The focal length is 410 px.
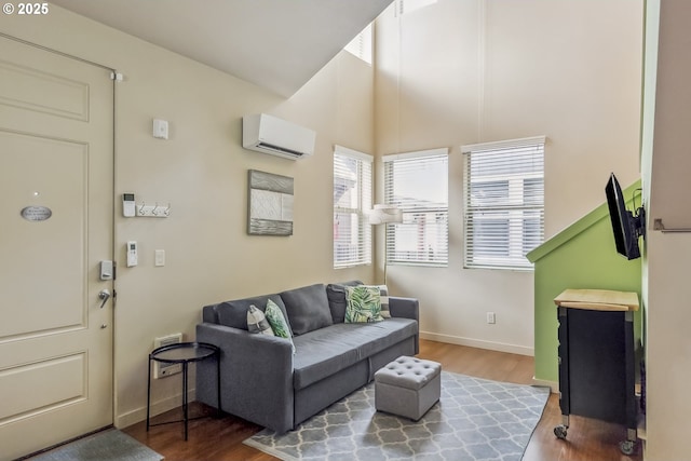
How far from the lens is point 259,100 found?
3973 millimetres

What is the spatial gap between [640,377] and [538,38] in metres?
3.64

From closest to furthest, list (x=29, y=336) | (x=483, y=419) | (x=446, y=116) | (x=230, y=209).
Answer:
(x=29, y=336) → (x=483, y=419) → (x=230, y=209) → (x=446, y=116)

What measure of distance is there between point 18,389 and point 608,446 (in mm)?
3689

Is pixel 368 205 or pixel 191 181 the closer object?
pixel 191 181

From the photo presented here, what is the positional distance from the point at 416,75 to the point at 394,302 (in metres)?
2.99

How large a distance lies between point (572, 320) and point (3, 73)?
12.8 ft

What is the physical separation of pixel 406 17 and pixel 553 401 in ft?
15.9

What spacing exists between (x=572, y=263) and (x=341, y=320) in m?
2.24

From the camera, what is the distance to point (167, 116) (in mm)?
3199

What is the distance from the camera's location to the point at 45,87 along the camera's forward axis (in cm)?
256

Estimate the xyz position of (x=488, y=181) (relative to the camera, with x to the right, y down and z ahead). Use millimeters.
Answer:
(1717, -583, 4910)

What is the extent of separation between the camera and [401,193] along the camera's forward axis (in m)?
5.59

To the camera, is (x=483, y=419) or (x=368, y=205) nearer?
(x=483, y=419)

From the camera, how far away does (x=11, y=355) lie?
2422 millimetres

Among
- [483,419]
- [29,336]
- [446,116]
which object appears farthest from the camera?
[446,116]

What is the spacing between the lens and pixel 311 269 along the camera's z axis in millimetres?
4660

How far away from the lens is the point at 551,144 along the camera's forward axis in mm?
4516

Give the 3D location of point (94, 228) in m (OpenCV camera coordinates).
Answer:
(-1.71, -0.01, 2.79)

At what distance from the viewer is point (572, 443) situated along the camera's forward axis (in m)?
2.69

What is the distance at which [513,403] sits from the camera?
10.8 feet

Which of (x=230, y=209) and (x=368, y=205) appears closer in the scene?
(x=230, y=209)

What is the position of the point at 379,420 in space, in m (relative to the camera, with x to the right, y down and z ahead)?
(0.25, 1.38, 2.98)
